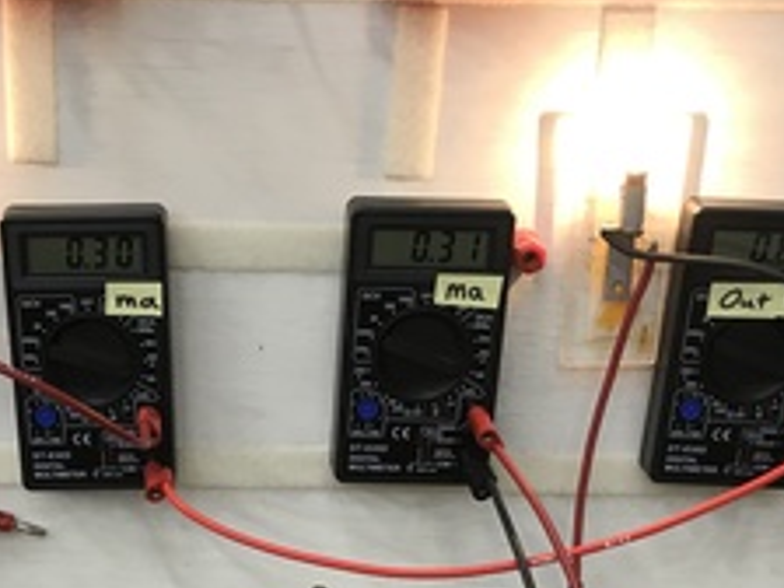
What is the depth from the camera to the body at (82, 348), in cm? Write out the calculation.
Edges: (82, 204), (93, 489)
Actual size across the view ≈ 13.0 cm
Apparent size = √((93 − 82)² + (489 − 204)²) = 285 px
Focal length ≈ 1360 px
Distance from the camera = focal length × actual size ÷ apparent size = 1360 × 13.0 ÷ 285 = 62.0 cm
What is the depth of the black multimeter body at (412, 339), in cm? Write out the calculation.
Edges: (432, 199), (416, 484)
Actual size across the view ≈ 13.0 cm
Apparent size = √((432 − 416)² + (484 − 199)²) = 285 px
Distance from the camera = focal length × actual size ÷ apparent size = 1360 × 13.0 ÷ 285 = 62.0 cm
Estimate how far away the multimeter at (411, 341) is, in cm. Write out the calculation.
Edges: (431, 199), (415, 484)
Actual size across the view ≈ 13.0 cm
Apparent size = √((431 − 415)² + (484 − 199)²) = 285 px
Distance from the camera = focal length × actual size ÷ apparent size = 1360 × 13.0 ÷ 285 = 62.0 cm
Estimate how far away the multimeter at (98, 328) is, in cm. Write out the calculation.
Edges: (82, 204), (93, 489)
Actual size across the view ≈ 13.0 cm
Apparent size = √((93 − 82)² + (489 − 204)²) = 285 px
Distance from the camera = focal length × actual size ÷ apparent size = 1360 × 13.0 ÷ 285 = 62.0 cm
